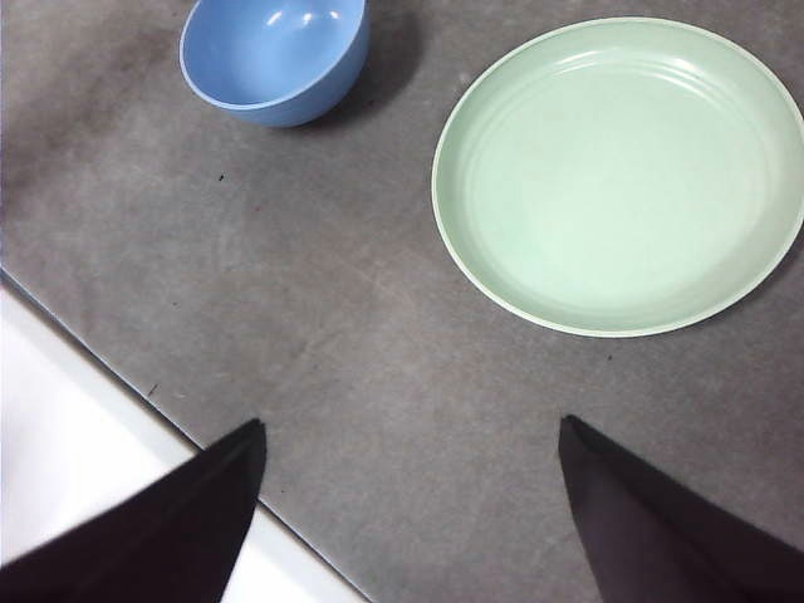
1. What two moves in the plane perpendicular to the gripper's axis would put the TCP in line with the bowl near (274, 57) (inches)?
4.1 to the left, then 3.5 up
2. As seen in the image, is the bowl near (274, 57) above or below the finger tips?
Above
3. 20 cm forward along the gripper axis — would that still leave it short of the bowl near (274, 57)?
Yes
